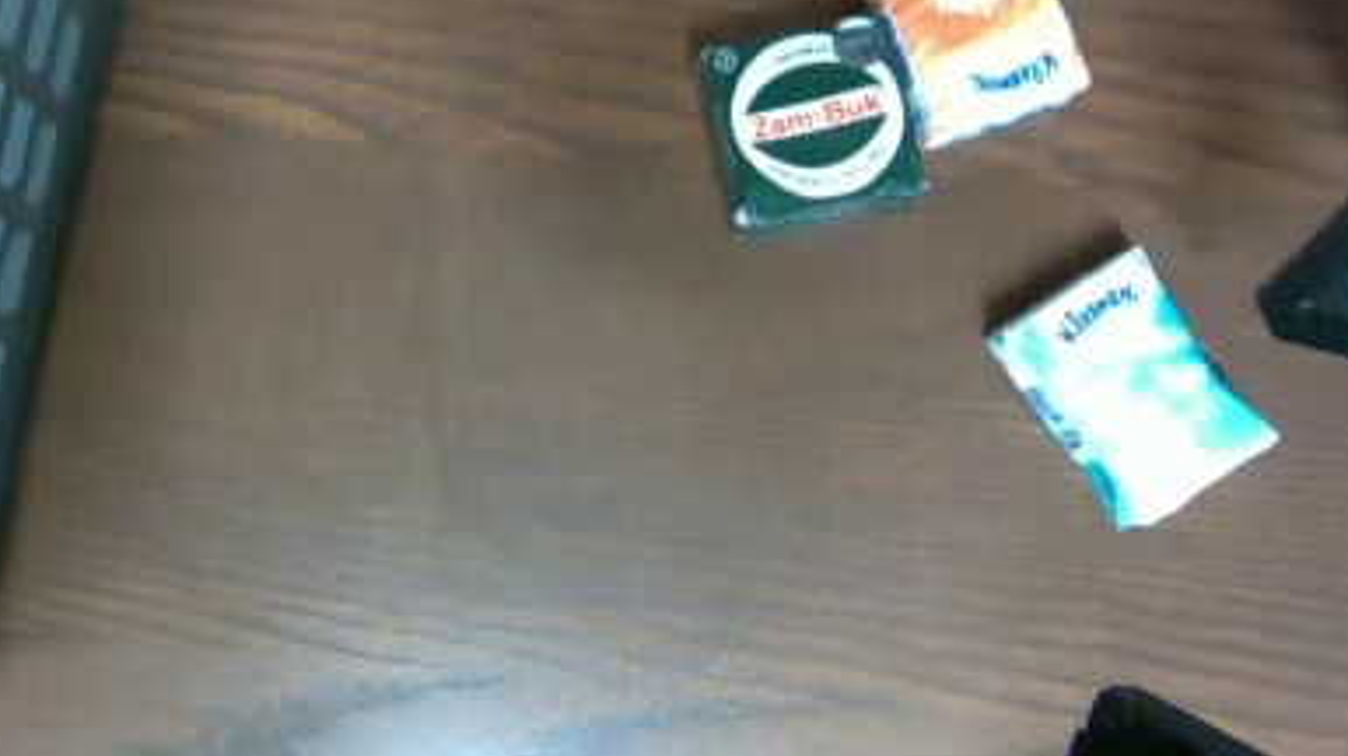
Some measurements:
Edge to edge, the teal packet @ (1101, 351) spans 5.0 centimetres.
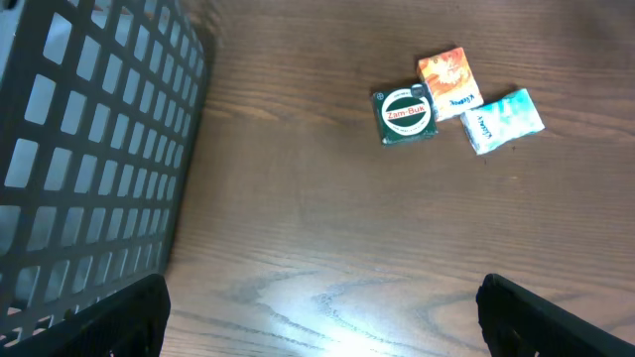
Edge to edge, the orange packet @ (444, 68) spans 4.9 centimetres.
